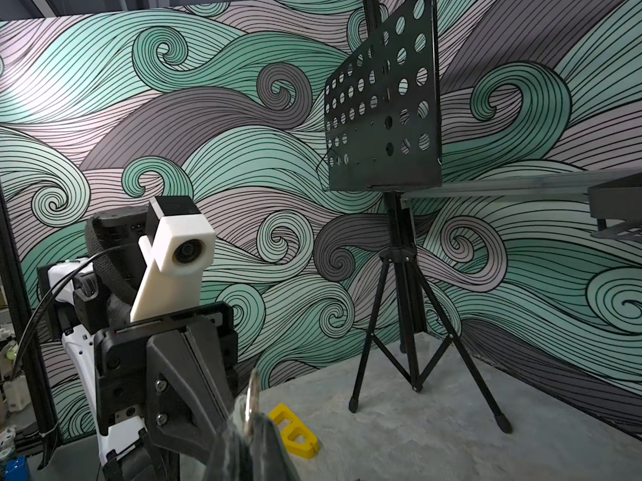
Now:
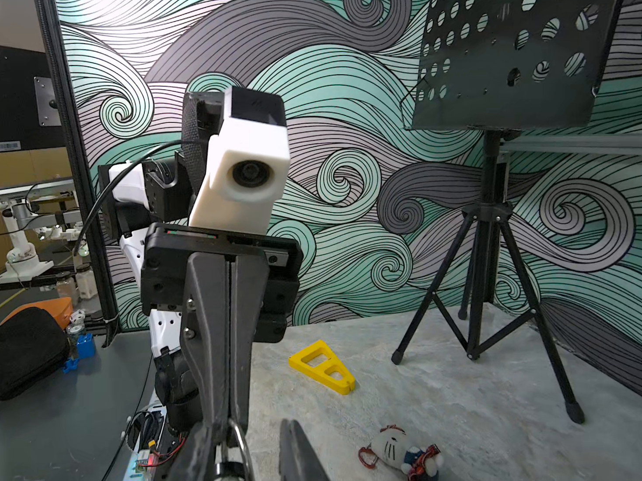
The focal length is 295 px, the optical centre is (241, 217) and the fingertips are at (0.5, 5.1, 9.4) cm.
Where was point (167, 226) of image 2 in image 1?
[115, 328]
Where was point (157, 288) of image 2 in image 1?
[117, 392]
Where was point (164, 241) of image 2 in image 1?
[119, 339]
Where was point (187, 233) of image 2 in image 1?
[134, 326]
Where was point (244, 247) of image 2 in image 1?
[188, 319]
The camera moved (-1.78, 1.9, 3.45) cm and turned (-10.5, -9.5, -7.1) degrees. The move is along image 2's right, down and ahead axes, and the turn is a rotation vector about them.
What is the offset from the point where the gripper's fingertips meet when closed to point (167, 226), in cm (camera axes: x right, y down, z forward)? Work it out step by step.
In image 1: (115, 328)
Lens distortion: small, but non-square pixels can throw off triangulation
Depth by eye ≈ 17.9 cm
Right of the camera = (x - centre x) * depth / focal length = (167 - 241) * 17.9 / 295 = -4.5 cm
Down from the camera = (y - centre y) * depth / focal length = (226 - 217) * 17.9 / 295 = 0.5 cm
Offset = (right, down, depth) - fingertips = (-4.5, 0.5, 17.9) - (0.5, 5.1, 9.4) = (-5.0, -4.6, 8.5) cm
Between the fingers? no
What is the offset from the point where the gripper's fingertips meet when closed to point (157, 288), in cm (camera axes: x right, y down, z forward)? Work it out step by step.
In image 1: (117, 392)
Lens distortion: small, but non-square pixels can throw off triangulation
Depth by eye ≈ 18.8 cm
Right of the camera ≈ -5.4 cm
Down from the camera ≈ 4.2 cm
Offset = (right, down, depth) - fingertips = (-5.4, 4.2, 18.8) - (0.5, 5.1, 9.4) = (-5.9, -0.9, 9.4) cm
Between the fingers? no
